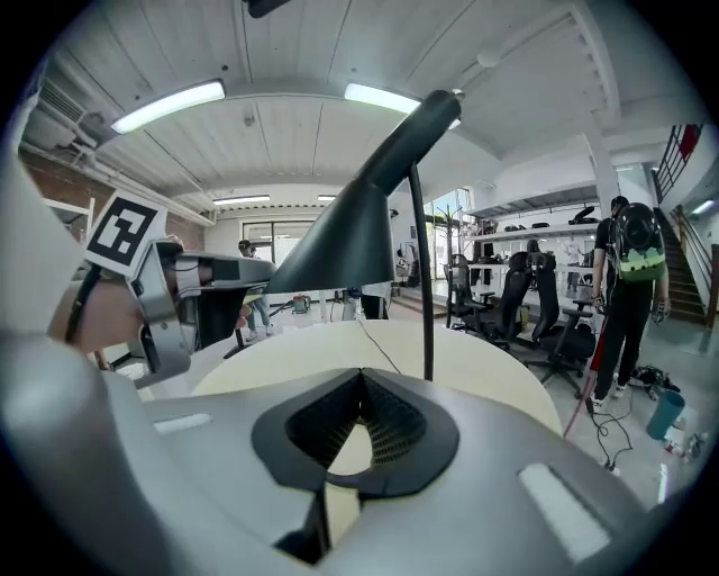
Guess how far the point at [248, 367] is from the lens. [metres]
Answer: roughly 0.41 meters
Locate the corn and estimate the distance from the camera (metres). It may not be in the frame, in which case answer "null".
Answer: null
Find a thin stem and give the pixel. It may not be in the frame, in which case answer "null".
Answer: [424, 269]
